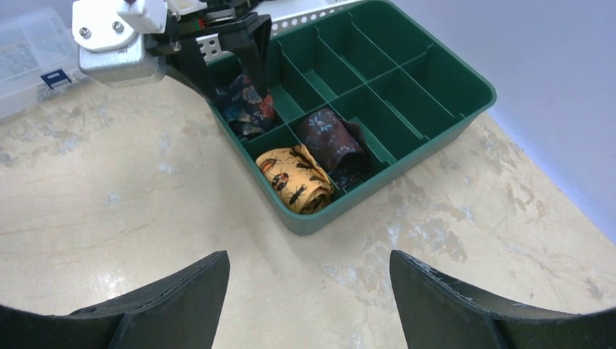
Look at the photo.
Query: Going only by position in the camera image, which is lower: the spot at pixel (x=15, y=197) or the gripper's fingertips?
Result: the gripper's fingertips
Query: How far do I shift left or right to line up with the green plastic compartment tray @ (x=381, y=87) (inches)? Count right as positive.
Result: 3.9
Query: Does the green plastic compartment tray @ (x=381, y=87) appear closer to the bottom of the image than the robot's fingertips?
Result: no
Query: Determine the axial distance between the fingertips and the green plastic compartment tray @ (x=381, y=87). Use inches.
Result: 12.4
